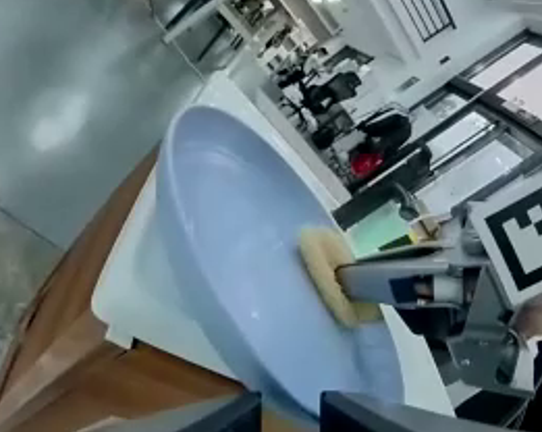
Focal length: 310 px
The spot at pixel 123,32 and the spot at pixel 167,190: which is further from the camera? Reply in plain English.
Answer:
I think the spot at pixel 123,32.
Which one is more distant from the lens: the spot at pixel 530,316 or the spot at pixel 217,368? Reply in plain English.
Answer:
Looks like the spot at pixel 530,316.
Pick the nearer of the spot at pixel 376,219 and the spot at pixel 233,331. Reply in plain English.
Answer:
The spot at pixel 233,331 is nearer the lens.
